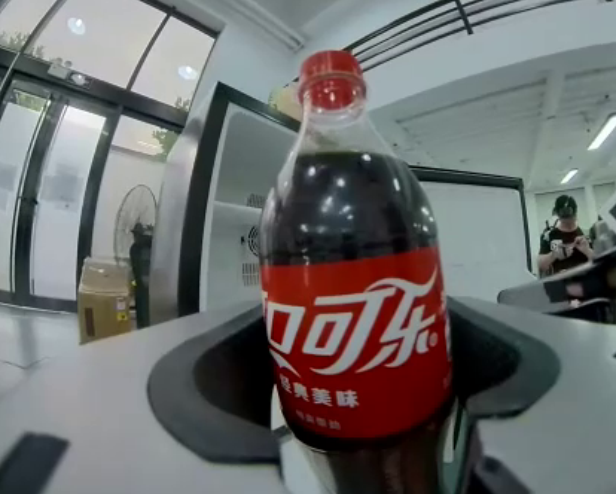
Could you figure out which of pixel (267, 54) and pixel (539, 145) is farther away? Pixel (267, 54).
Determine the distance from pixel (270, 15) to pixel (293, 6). 1.6 feet.
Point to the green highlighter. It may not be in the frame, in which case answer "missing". missing
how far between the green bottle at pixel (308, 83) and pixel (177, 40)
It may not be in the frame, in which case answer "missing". missing
